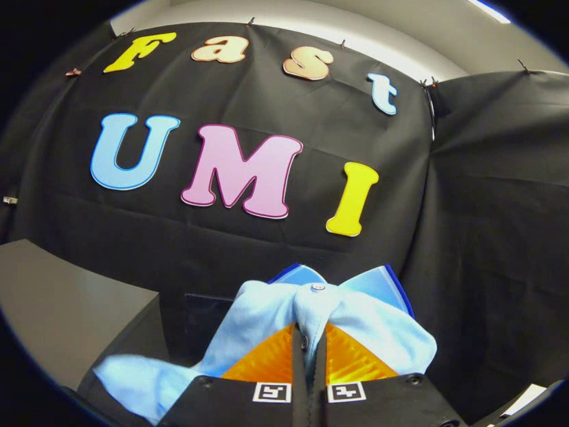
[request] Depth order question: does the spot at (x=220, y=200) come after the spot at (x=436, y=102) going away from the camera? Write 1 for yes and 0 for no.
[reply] 0
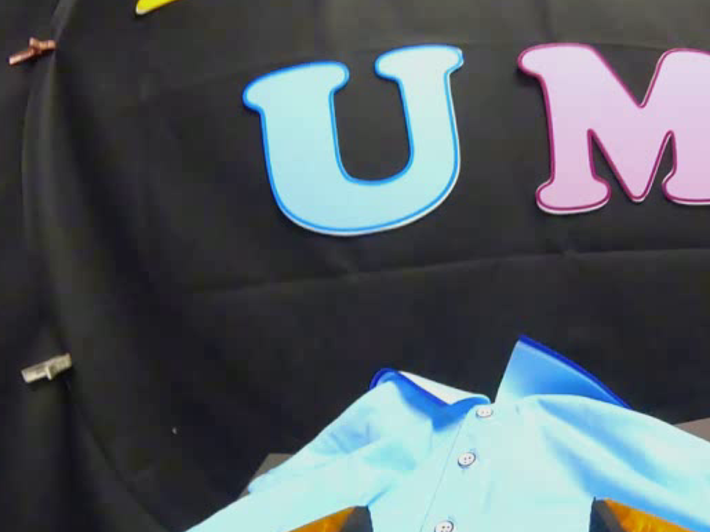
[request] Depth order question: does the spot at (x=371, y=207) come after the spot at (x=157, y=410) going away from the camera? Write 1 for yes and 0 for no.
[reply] 0
